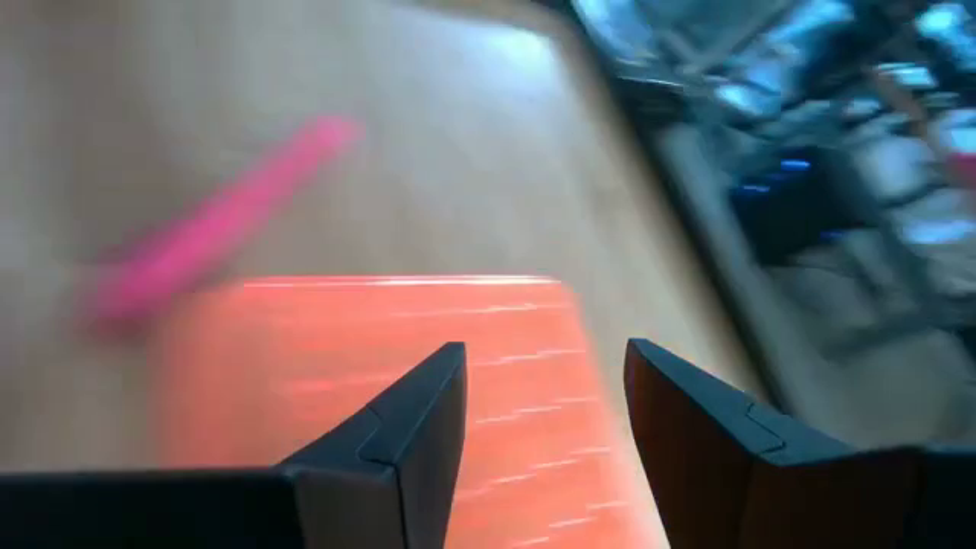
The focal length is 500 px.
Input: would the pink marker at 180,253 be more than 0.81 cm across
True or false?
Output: True
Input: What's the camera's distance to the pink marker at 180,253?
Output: 168 mm
